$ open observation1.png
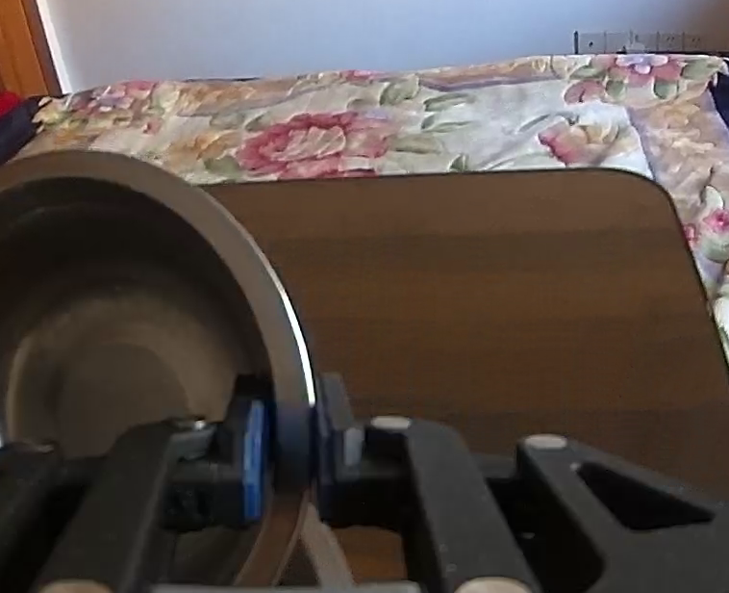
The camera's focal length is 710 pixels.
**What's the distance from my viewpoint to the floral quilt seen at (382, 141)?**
1158 mm

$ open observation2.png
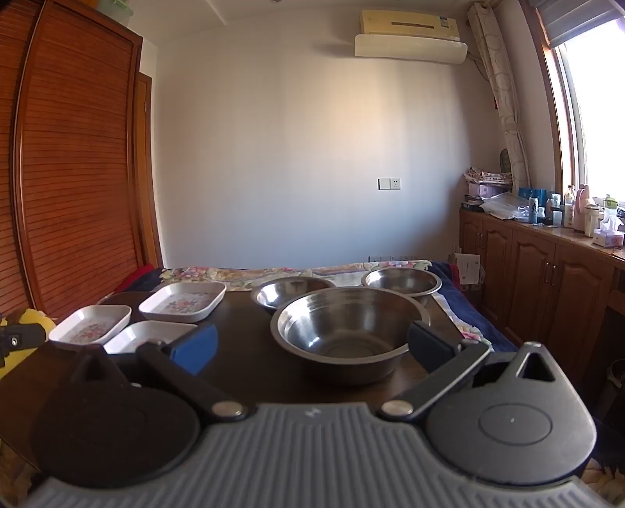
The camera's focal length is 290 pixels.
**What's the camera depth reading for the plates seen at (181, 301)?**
520 mm

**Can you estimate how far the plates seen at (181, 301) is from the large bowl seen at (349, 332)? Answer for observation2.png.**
340 mm

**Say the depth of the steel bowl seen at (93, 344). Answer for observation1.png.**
178 mm

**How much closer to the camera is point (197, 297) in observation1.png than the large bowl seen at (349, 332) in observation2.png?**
200 mm

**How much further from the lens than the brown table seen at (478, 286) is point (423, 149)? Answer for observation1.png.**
752 mm

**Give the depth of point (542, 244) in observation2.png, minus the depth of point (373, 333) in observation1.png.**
748 mm

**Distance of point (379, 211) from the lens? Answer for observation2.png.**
2148 mm

